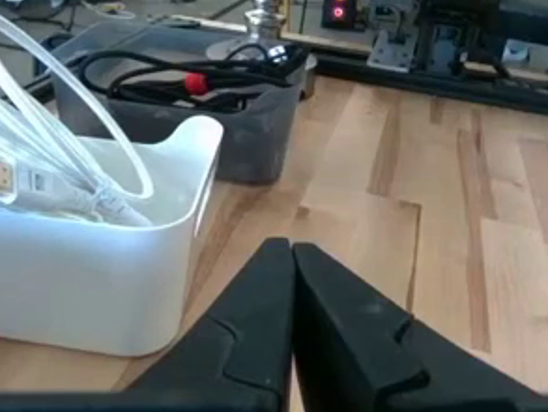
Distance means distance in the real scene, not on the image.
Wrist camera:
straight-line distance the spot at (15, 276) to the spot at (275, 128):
22.7 cm.
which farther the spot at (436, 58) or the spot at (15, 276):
The spot at (436, 58).
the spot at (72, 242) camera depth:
26.3 cm.
